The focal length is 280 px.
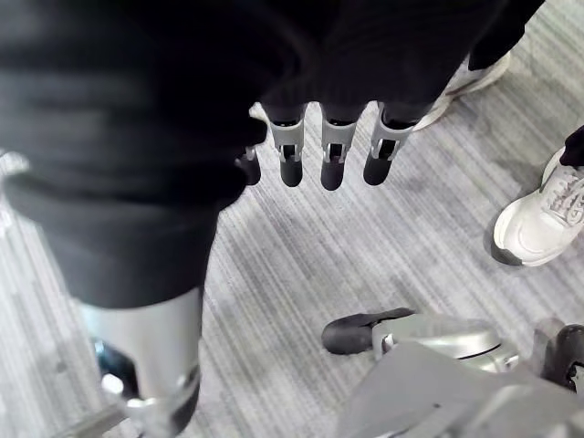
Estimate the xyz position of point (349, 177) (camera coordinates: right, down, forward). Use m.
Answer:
(0.138, -0.112, 0.593)

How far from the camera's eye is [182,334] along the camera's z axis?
72mm

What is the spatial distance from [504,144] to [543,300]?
1.002 ft

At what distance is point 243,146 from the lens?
0.063 m

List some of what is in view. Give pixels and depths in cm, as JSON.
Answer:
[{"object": "grey striped floor", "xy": [301, 274], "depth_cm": 58.0}]

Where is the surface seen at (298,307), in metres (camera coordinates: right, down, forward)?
(0.029, 0.162, 0.571)

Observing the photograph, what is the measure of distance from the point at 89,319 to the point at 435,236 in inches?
23.20

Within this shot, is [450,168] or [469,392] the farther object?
[450,168]

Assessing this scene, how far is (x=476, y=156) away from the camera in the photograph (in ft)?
1.822

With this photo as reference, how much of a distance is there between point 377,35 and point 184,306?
78 mm

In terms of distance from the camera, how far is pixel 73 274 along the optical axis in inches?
2.41

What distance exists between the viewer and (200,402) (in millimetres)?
571

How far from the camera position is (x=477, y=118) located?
56.6 cm

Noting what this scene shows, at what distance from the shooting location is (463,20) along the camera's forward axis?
6.1cm

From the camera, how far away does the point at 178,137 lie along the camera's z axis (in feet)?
0.167

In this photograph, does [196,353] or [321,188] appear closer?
[196,353]

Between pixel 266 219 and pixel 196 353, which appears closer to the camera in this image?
pixel 196 353

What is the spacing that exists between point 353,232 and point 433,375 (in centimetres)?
38.2
